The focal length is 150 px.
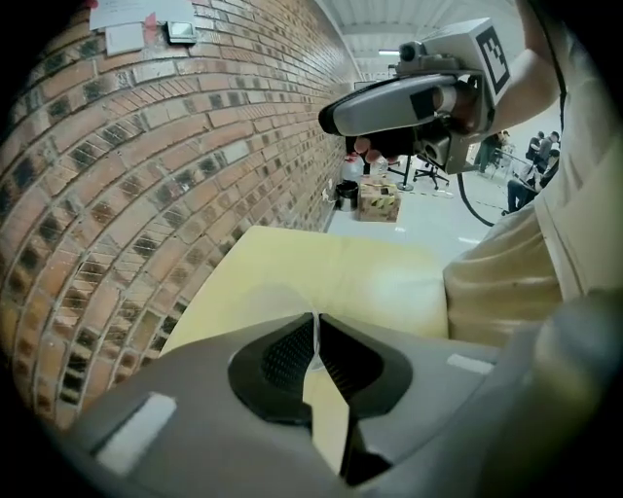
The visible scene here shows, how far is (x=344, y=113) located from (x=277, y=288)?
0.338 m

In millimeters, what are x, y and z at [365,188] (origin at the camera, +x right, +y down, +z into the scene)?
(565, -614, 1477)

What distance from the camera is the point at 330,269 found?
1.135 feet

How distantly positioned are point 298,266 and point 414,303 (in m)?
0.278

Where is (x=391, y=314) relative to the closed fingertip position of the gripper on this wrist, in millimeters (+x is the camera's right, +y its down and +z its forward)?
(144, 82, 139)

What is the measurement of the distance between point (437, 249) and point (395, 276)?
4.347 feet

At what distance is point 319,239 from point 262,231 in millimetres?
215

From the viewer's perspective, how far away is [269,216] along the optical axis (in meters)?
0.649

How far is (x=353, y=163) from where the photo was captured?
5.430 feet

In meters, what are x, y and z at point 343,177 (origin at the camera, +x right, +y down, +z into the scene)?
(0.399, -0.901, 1.834)

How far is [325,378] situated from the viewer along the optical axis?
19.5 cm

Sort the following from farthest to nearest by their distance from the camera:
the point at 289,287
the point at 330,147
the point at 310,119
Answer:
the point at 330,147 > the point at 310,119 > the point at 289,287

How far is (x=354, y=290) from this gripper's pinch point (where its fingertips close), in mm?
210

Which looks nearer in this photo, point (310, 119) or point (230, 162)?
point (230, 162)

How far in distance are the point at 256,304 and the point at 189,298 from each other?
0.743ft

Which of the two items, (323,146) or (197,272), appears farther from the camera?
(323,146)

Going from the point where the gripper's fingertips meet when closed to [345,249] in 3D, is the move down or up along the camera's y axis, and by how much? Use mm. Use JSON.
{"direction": "up", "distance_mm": 41}

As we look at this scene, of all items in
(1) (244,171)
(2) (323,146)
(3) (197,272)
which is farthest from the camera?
(2) (323,146)

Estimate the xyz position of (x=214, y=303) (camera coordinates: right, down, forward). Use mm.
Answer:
(-258, 155, 327)

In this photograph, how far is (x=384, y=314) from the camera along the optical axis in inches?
9.90

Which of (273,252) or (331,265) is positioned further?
(273,252)

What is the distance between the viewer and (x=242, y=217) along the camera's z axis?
50.4 centimetres

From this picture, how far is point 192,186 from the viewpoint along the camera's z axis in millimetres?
309

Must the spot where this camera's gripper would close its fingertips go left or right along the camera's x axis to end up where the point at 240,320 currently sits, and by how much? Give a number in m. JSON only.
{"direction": "left", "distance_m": 0.171}

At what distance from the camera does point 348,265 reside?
0.346 meters

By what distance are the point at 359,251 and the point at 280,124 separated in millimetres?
695

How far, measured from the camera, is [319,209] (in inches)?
49.85
